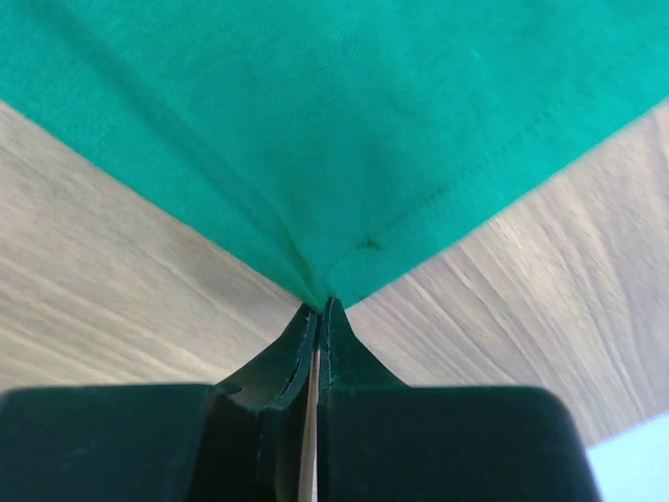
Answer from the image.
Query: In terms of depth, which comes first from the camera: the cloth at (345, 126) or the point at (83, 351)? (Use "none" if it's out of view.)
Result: The cloth at (345, 126).
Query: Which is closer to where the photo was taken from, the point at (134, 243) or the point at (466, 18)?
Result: The point at (466, 18).
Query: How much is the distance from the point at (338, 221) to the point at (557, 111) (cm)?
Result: 7.5 centimetres.
